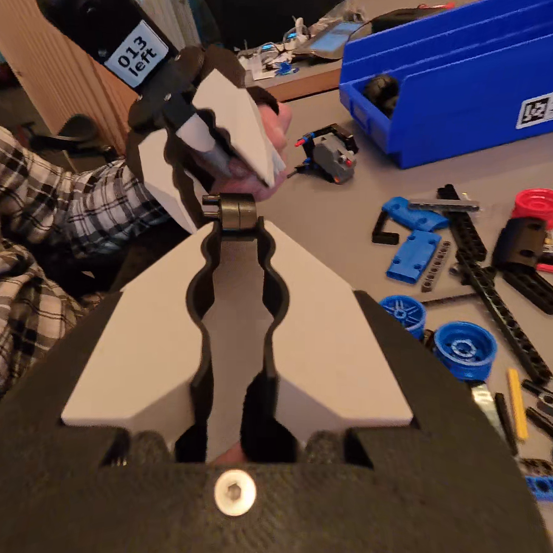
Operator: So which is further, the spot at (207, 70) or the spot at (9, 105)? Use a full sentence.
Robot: Depth comparison of the spot at (207, 70) and the spot at (9, 105): the farther is the spot at (9, 105).
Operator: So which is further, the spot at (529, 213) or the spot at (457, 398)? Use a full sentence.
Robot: Depth comparison of the spot at (529, 213) and the spot at (457, 398): the farther is the spot at (529, 213).
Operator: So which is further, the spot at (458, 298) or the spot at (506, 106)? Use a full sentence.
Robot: Depth comparison of the spot at (458, 298) and the spot at (506, 106): the farther is the spot at (506, 106).
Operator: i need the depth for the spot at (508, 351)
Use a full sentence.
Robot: The scene depth at the spot at (508, 351) is 0.229 m.
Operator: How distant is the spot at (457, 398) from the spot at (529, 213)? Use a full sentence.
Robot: The 3D distance between the spot at (529, 213) and the spot at (457, 398) comes to 0.276 m.
